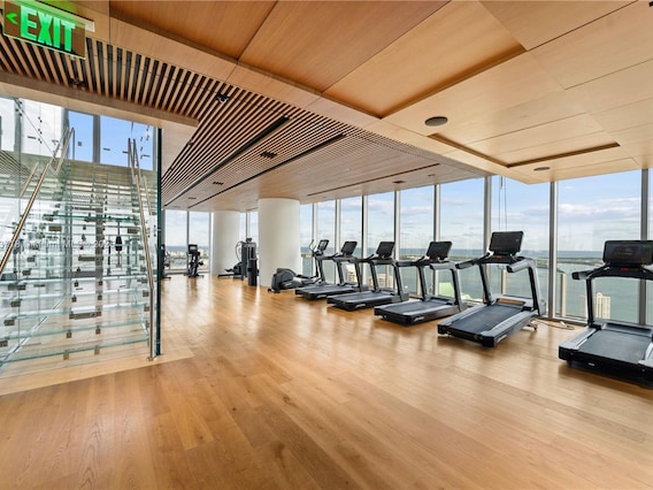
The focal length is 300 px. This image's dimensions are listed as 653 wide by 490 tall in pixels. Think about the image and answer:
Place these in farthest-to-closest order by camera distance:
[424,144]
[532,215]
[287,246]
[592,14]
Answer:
[287,246]
[532,215]
[424,144]
[592,14]

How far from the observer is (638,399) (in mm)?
2786

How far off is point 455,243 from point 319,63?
584 cm

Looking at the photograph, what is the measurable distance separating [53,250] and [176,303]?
324 centimetres

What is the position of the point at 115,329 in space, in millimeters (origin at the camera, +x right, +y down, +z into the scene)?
(-3024, 1215, 4478)

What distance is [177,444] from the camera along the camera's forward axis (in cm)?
218

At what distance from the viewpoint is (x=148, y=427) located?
239 centimetres

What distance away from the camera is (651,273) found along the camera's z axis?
3967 millimetres

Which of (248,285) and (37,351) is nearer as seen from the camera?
(37,351)

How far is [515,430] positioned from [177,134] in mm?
5221

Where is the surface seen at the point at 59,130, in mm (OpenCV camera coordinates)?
(-4556, -1955, 5352)

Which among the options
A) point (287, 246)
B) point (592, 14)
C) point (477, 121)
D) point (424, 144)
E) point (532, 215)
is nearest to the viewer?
point (592, 14)

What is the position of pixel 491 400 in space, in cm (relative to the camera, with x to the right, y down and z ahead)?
(153, 144, 277)

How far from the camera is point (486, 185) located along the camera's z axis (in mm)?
6812

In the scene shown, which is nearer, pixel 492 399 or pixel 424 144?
pixel 492 399

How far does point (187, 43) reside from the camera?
2.44 m

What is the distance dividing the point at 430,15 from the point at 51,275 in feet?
18.6

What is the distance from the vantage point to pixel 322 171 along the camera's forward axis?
22.7 feet

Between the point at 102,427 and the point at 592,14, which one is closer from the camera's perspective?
the point at 592,14

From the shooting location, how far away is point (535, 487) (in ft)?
5.76

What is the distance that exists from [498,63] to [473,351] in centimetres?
343

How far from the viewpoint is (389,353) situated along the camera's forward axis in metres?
3.97

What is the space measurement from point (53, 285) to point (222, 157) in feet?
11.1
